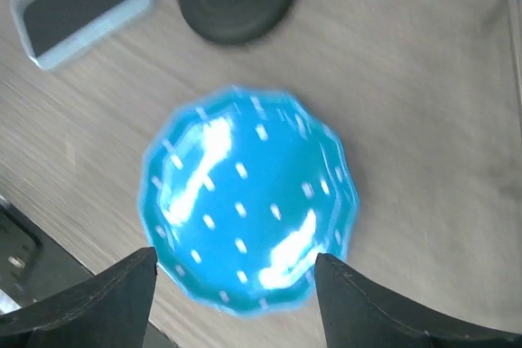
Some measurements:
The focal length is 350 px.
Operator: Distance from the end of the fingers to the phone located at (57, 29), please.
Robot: 35.1 cm.
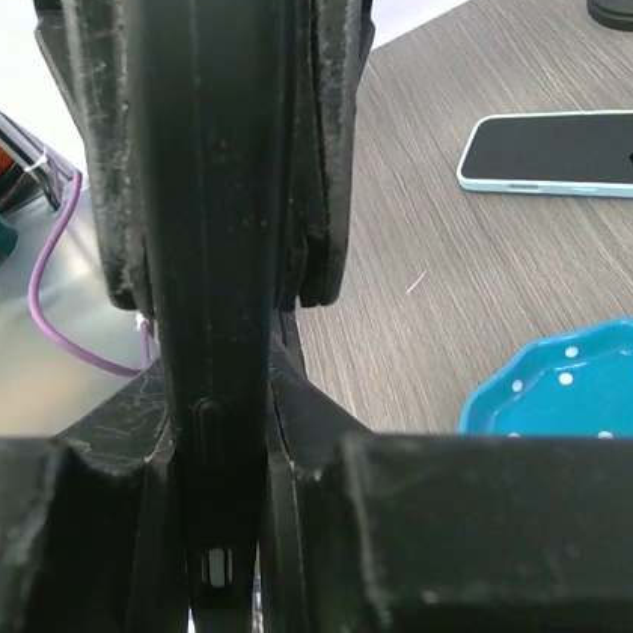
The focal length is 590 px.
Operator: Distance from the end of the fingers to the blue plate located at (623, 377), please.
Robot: 28.9 cm.
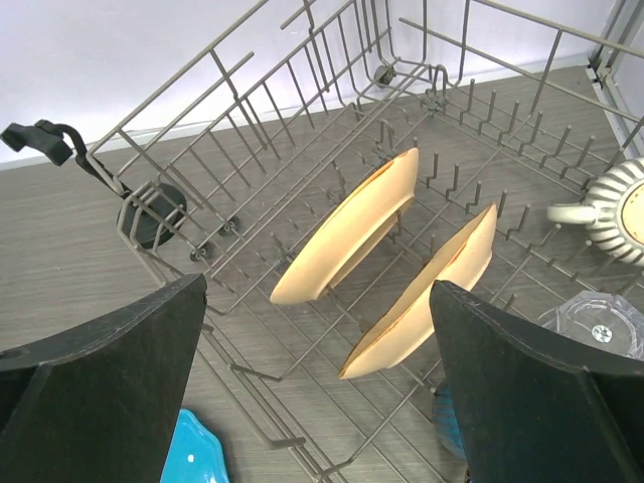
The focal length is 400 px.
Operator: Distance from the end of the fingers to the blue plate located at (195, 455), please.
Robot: 38.7 cm.
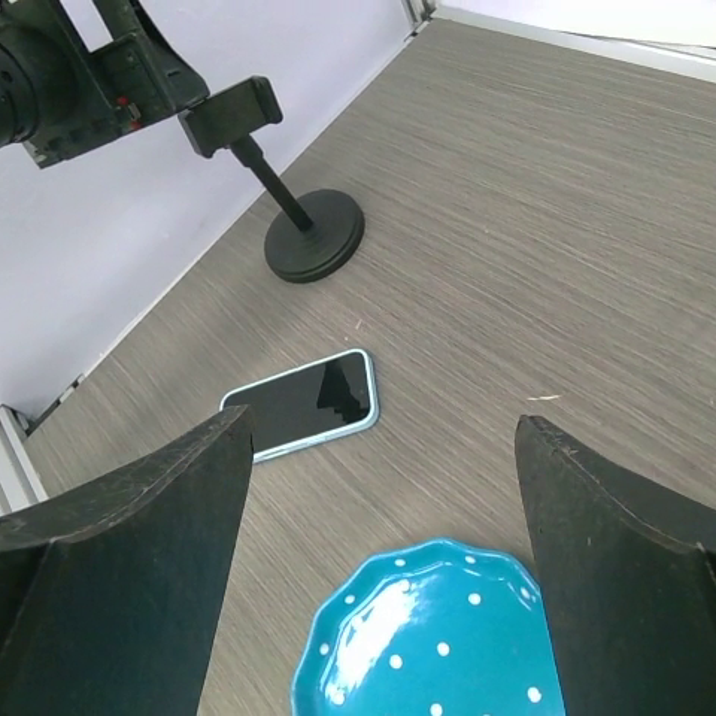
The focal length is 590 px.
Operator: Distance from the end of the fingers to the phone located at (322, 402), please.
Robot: 36.0 cm.
